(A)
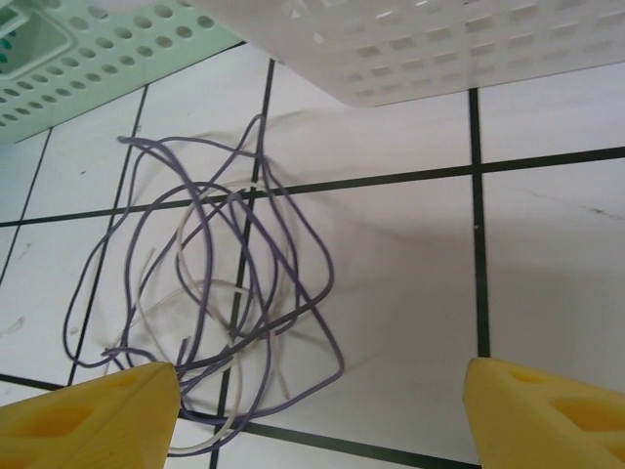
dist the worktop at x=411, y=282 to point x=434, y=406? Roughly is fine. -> Around 42 mm.
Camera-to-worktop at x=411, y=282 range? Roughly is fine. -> About 140 mm from the camera.
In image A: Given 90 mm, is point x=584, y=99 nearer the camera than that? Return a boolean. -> False
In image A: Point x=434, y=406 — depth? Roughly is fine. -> It's roughly 124 mm from the lens.
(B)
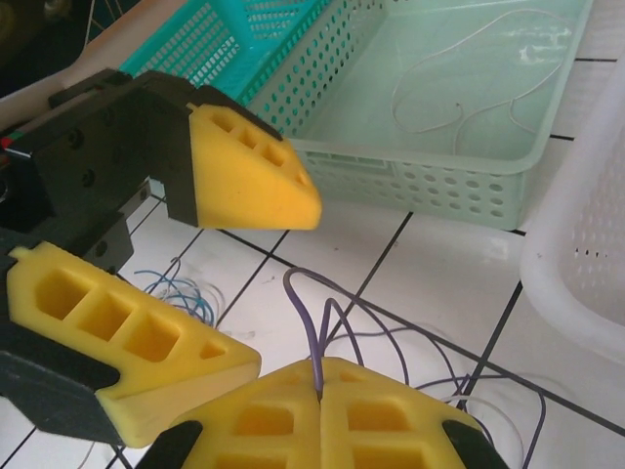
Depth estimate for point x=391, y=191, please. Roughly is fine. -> I'd estimate 311 mm.
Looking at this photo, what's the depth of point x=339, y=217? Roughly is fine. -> Somewhere near 355 mm.
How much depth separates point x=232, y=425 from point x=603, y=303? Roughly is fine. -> Looks like 164 mm.
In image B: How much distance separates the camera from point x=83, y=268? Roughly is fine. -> 94 mm.
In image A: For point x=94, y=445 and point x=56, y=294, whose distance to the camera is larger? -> Probably point x=56, y=294.
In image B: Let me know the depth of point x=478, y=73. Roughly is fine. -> 391 mm.
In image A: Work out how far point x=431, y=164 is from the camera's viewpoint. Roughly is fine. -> 151 mm or so.
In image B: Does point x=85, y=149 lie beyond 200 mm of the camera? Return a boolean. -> False
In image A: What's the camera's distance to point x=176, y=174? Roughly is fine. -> Approximately 215 mm.
